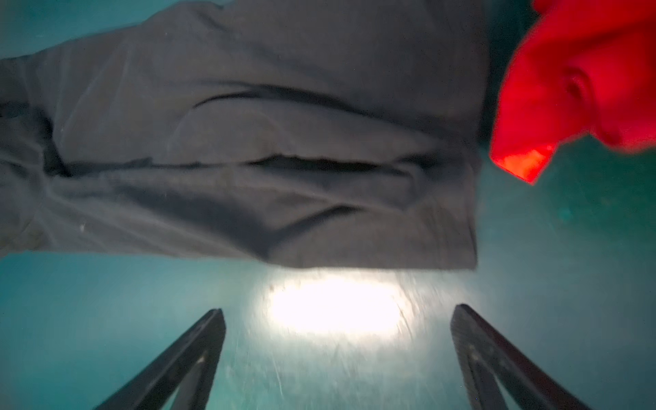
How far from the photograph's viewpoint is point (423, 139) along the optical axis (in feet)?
0.570

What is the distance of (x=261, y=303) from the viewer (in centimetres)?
23.5

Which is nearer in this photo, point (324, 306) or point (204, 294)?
point (324, 306)

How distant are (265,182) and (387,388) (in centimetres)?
20.8

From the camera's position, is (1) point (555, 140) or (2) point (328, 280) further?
(2) point (328, 280)

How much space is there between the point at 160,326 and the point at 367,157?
307 mm

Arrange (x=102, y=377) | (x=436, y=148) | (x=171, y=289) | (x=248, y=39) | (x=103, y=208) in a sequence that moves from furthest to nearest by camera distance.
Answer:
1. (x=102, y=377)
2. (x=171, y=289)
3. (x=103, y=208)
4. (x=248, y=39)
5. (x=436, y=148)

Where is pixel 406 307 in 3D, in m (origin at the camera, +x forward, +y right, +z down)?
(0.196, 0.066, 0.092)

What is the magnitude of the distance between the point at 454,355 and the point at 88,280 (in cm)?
43.4

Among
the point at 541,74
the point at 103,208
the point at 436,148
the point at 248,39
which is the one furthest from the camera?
the point at 103,208

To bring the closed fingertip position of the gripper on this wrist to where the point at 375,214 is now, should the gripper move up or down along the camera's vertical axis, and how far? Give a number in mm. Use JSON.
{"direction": "up", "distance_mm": 34}

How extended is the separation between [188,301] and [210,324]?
8.68 inches

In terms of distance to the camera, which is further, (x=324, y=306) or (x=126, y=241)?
(x=126, y=241)

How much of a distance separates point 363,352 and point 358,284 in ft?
0.200

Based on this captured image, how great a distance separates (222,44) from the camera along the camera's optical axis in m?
0.201

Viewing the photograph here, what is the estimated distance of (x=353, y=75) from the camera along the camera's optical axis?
0.187 metres

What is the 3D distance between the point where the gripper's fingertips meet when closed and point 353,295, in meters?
0.121

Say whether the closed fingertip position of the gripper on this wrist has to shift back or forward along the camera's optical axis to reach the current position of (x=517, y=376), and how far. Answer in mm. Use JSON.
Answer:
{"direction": "back", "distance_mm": 31}

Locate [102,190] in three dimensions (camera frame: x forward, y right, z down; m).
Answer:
(0.245, -0.242, -0.003)

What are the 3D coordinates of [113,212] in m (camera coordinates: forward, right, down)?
(0.236, -0.222, 0.019)

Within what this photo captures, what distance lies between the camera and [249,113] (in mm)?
199

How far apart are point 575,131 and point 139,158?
35.6cm

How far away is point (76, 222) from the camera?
0.255m

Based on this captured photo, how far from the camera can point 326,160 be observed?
0.195 metres

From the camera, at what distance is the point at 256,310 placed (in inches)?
9.33

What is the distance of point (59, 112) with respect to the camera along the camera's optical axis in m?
0.278

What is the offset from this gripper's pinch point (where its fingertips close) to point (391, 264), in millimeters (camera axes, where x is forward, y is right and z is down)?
(100, 54, 6)
